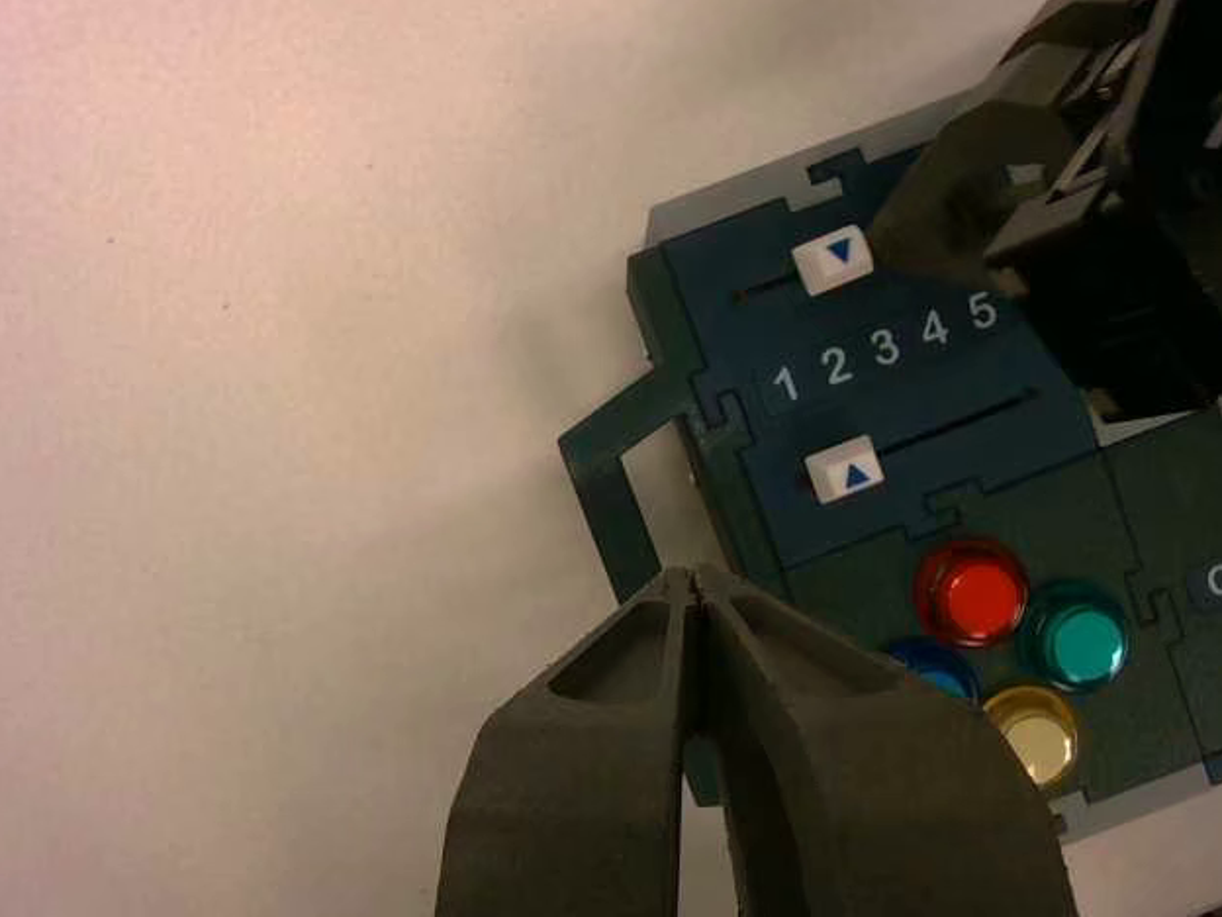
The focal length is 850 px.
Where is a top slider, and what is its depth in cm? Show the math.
Position in the image: (837, 259)
Edge pixels: (800, 273), (867, 246)
Apparent size = √((867 − 800)² + (273 − 246)²) = 72 px
Physical size ≈ 1.9 cm
Depth = focal length × physical size ÷ apparent size = 850 × 1.9 ÷ 72 = 22.4 cm
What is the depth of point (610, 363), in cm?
32.4
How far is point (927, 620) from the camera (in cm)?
24.4
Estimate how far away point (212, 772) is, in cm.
33.0
